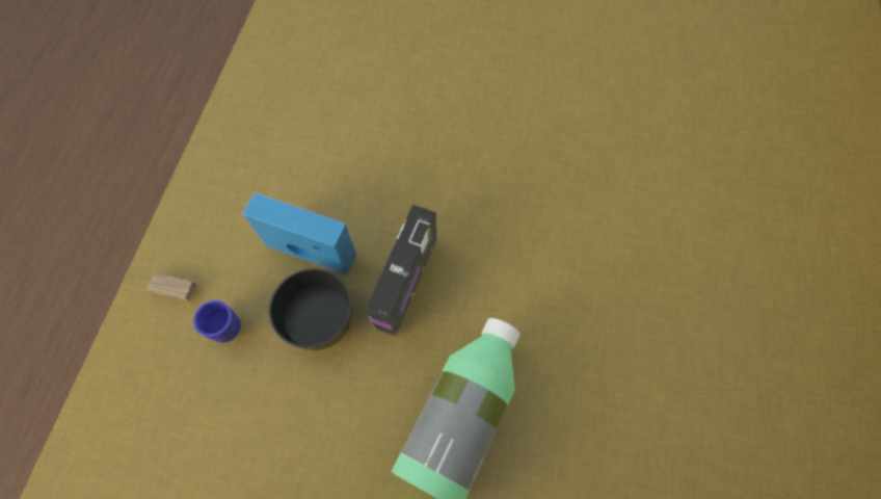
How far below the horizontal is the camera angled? roughly 67 degrees
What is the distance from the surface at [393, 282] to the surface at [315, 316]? roughly 3.8 in
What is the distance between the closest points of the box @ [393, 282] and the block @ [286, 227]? roughly 1.7 in
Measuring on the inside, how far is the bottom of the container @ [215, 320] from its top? roughly 0.9 in
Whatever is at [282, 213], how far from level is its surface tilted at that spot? roughly 0 degrees
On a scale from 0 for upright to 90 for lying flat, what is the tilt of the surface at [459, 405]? roughly 82 degrees
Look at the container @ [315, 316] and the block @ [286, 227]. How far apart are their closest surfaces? roughly 0.4 in
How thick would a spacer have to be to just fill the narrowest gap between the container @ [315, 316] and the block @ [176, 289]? roughly 3.4 in
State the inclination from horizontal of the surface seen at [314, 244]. roughly 89 degrees
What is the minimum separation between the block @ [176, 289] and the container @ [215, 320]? roughly 1.1 in
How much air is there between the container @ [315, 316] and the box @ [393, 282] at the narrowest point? roughly 0.7 in
